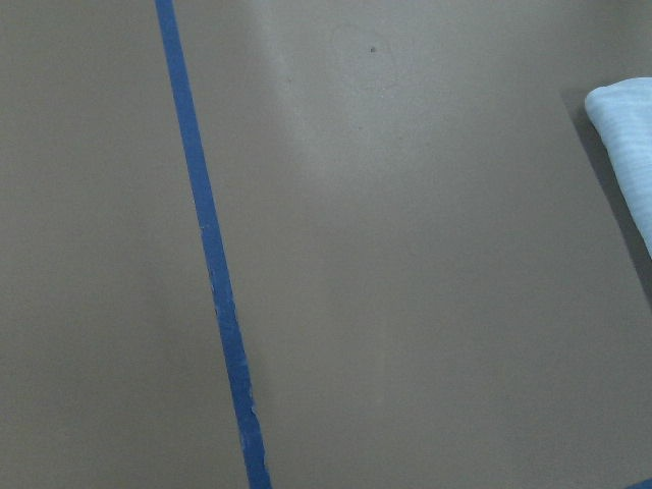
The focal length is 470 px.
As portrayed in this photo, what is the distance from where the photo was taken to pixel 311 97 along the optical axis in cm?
28.0

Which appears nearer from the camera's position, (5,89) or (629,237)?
(5,89)

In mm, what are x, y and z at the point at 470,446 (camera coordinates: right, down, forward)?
(72, 100, 237)

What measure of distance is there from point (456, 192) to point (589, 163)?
3.70 inches

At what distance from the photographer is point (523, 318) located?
260 millimetres

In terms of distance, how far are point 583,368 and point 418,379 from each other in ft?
0.310

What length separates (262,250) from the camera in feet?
0.817

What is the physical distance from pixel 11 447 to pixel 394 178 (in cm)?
22.8

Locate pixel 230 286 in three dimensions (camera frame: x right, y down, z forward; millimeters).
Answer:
(-49, 20, 241)

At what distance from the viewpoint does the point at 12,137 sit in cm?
24.5

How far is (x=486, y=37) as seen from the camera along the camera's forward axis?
314 mm

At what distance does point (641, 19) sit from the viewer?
1.119 ft

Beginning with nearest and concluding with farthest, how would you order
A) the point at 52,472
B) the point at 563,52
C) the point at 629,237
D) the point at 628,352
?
the point at 52,472
the point at 628,352
the point at 629,237
the point at 563,52

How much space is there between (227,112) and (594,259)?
0.752 ft

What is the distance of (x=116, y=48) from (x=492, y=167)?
0.752 feet

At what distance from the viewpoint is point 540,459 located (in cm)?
24.0

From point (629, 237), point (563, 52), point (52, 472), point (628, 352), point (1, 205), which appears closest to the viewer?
point (52, 472)

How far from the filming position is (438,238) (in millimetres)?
266

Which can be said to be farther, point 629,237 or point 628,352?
point 629,237

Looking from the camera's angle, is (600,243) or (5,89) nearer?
(5,89)

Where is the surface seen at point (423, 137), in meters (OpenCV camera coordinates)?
(0.058, -0.066, 0.284)

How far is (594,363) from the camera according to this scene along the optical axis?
0.260 meters

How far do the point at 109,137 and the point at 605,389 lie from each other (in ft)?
0.986
